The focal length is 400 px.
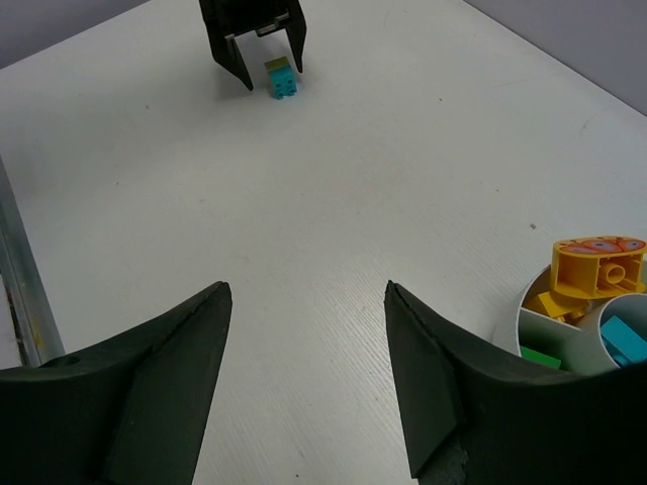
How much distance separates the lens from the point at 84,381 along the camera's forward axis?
0.198 ft

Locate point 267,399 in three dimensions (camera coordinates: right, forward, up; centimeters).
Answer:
(-5.2, 36.7, -14.0)

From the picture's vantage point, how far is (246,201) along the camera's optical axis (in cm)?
47.3

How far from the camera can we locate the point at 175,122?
547 millimetres

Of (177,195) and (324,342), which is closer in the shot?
(324,342)

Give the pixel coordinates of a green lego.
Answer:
(541, 357)

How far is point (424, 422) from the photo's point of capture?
94 mm

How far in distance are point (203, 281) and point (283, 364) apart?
129 mm

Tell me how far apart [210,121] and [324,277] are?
28.5 centimetres

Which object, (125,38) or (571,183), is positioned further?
(125,38)

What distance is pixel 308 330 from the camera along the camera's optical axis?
393 mm

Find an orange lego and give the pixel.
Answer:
(595,272)

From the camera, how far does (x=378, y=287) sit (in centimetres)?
40.7

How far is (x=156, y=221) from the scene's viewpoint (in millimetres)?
473

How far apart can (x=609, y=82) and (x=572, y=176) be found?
163mm

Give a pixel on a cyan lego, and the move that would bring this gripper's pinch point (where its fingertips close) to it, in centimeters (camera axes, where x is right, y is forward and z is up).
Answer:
(624, 341), offset (20.8, 11.3, -4.6)

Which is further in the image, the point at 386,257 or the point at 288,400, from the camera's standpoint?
the point at 386,257

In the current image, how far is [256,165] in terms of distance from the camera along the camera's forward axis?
0.497 m

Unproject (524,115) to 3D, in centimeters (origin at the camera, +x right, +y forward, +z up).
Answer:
(25.1, 49.1, 16.7)

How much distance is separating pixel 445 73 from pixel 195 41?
392mm

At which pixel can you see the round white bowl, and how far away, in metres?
(523,303), 0.317 metres
